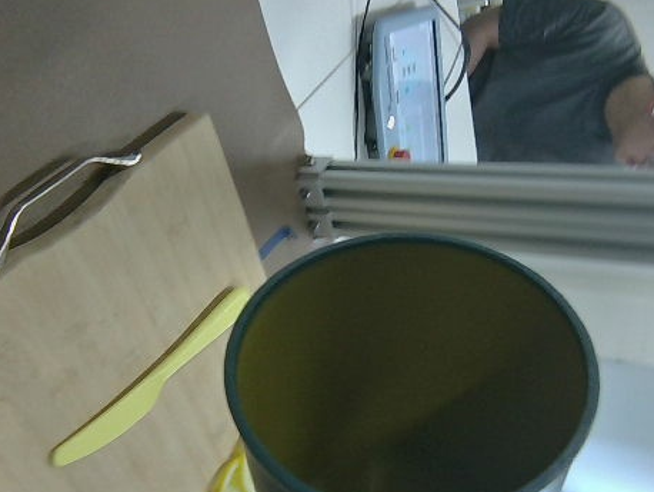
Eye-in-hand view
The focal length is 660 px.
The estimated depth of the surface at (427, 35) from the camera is 99 centimeters.
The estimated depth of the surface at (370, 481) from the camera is 21 centimeters.
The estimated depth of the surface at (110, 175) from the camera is 39 centimeters.
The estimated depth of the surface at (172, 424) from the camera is 44 centimeters.
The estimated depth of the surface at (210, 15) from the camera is 46 centimeters.
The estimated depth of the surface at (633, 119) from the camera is 142 centimeters.
